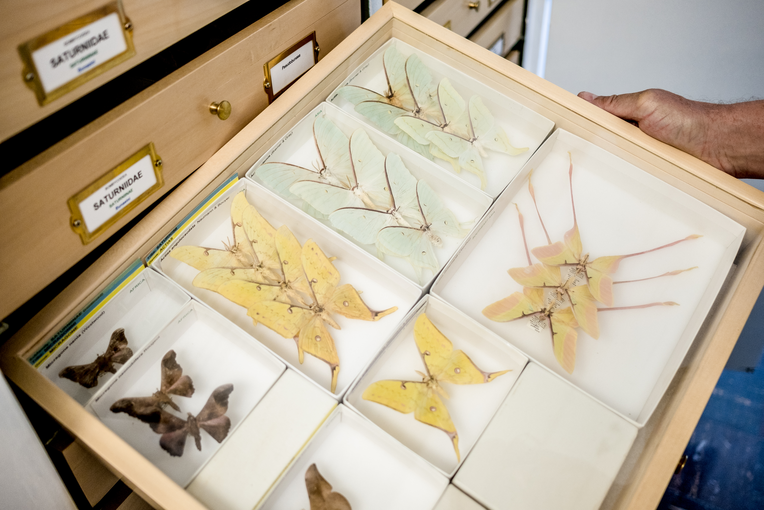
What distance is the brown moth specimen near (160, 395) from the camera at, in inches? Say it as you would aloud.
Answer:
Nineteen inches
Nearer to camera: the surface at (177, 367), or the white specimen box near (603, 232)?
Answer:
The surface at (177, 367)
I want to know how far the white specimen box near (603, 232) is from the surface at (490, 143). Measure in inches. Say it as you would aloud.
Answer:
Five inches
